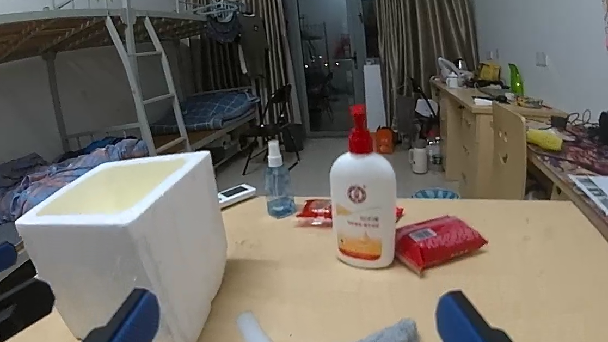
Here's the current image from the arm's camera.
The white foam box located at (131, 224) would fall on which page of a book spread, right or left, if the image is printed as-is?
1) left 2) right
1

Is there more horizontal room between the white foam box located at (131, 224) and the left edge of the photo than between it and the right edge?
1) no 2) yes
1

